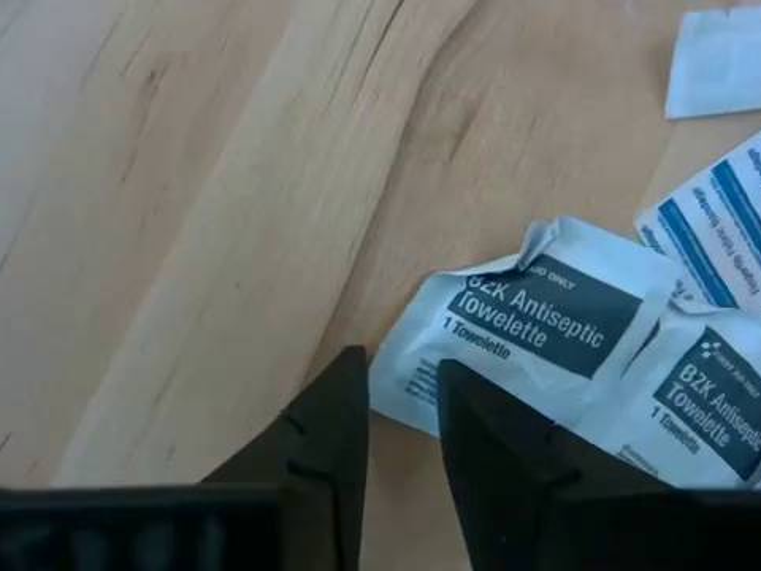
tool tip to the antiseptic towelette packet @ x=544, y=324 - 31 millimetres
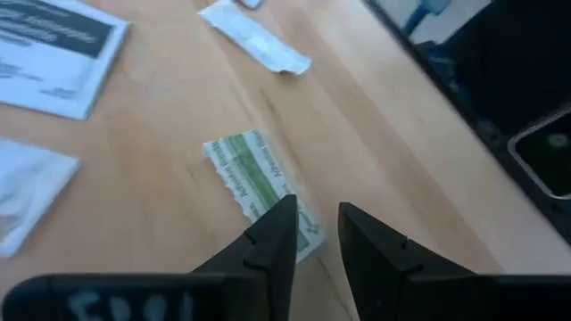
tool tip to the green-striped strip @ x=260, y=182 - 24 millimetres
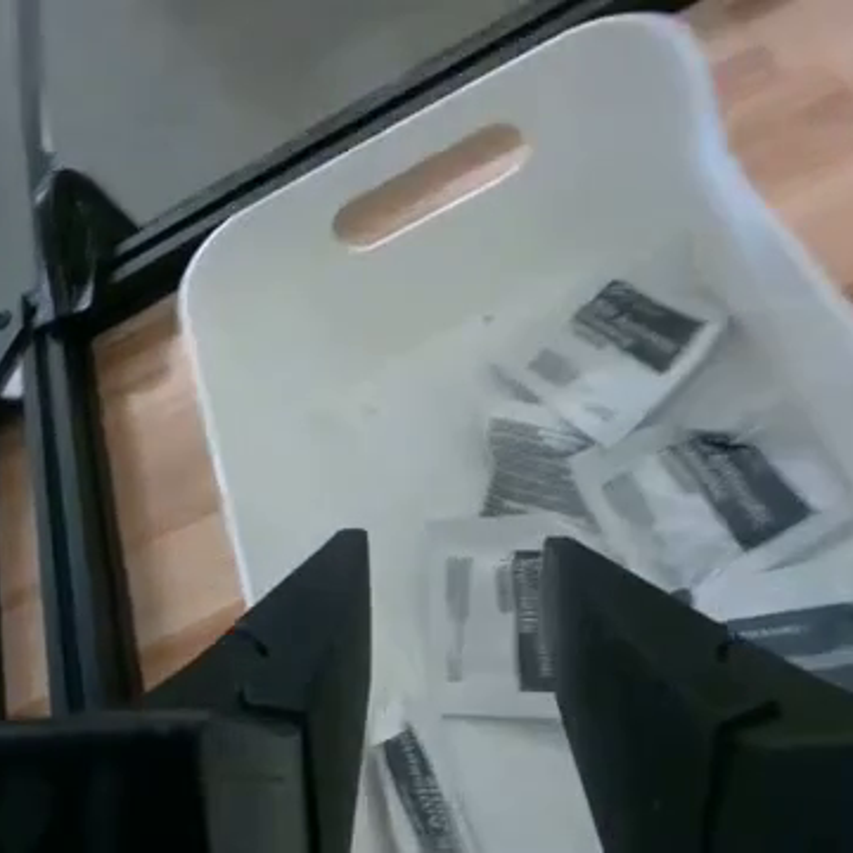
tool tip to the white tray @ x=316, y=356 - 127 millimetres
